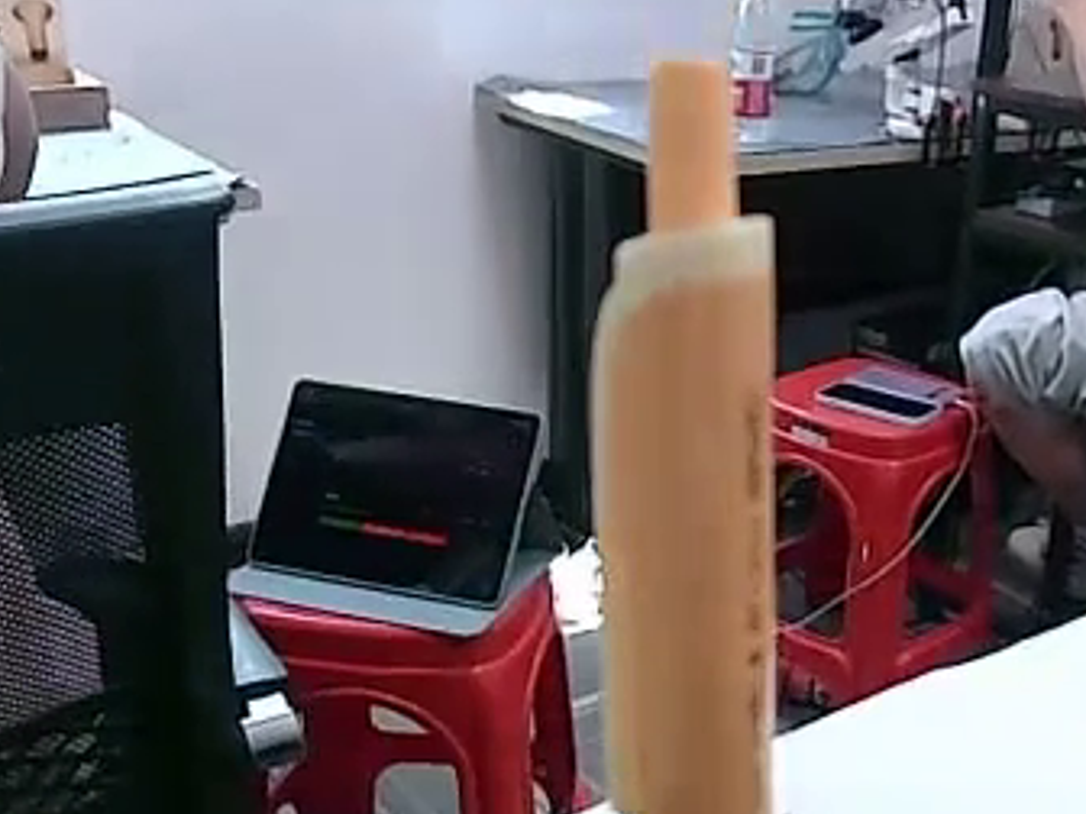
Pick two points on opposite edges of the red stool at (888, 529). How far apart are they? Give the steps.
Actual span: about 26.4 cm
Endpoints: (809, 532), (993, 526)
Apparent span = sqrt((993 - 809)^2 + (532 - 526)^2) = 184 px
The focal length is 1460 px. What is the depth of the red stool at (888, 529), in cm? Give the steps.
Depth = focal length * actual span / apparent span = 1460 * 26.4 / 184 = 209.5 cm
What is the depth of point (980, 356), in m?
1.898
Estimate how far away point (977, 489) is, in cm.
206.5
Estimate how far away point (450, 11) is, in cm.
236.0
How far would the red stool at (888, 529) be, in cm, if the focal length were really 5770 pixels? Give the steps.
Depth = focal length * actual span / apparent span = 5770 * 26.4 / 184 = 827.9 cm
